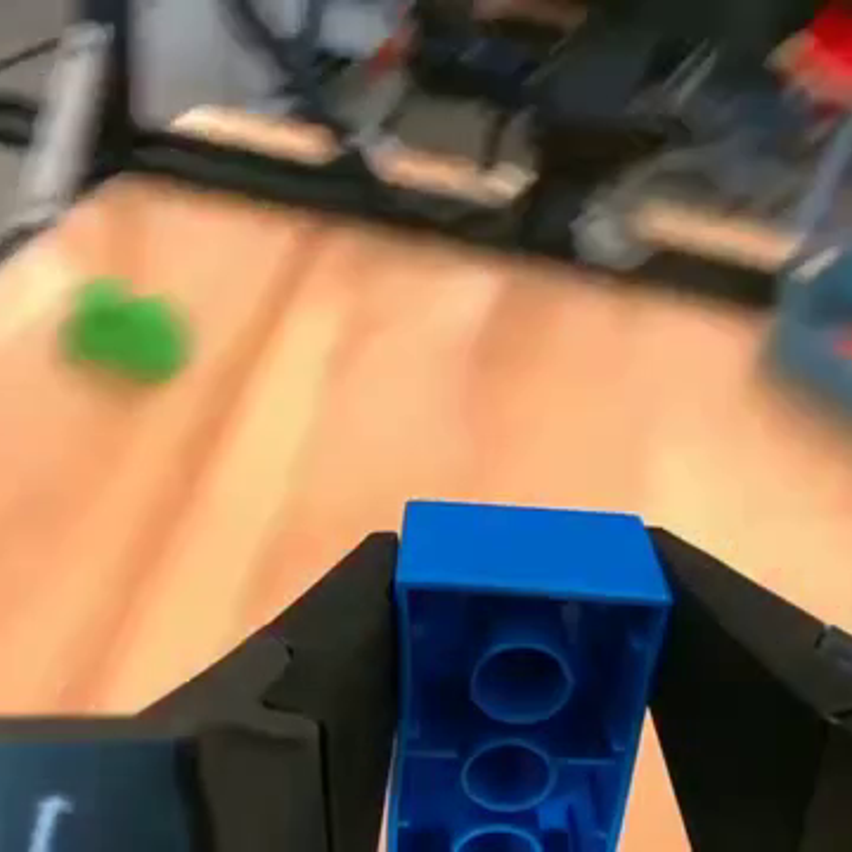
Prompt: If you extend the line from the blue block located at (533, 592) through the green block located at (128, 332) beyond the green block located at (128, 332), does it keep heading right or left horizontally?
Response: Left

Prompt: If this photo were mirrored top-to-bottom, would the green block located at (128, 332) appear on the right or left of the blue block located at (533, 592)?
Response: Left

